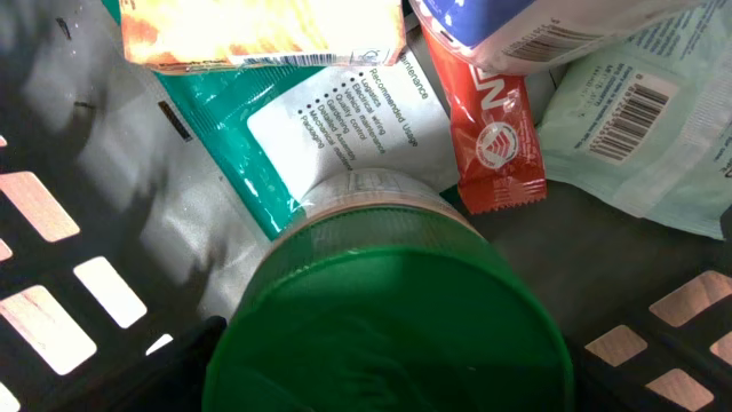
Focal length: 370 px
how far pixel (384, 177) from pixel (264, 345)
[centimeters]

Roughly 6.5 cm.

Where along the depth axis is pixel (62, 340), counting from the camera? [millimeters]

Looks like 103 mm.

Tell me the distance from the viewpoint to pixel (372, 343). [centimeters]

About 6.4 cm.

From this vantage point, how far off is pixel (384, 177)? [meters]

0.115 m or so.

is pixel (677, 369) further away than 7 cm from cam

Yes

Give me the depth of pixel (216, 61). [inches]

About 4.0 in from the camera.

